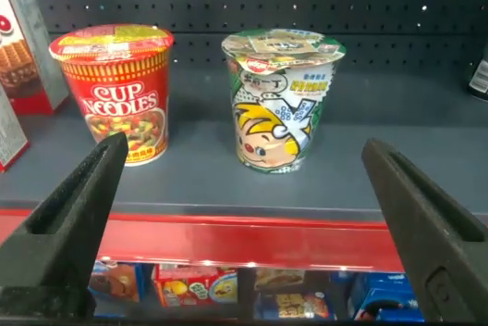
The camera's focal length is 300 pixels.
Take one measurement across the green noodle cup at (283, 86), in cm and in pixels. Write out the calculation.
True size ≈ 12.3 cm
Edge pixels: (283, 29), (283, 172)
Apparent size = 172 - 29 = 143 px
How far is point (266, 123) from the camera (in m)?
0.23
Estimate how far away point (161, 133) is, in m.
0.28
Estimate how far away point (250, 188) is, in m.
0.25
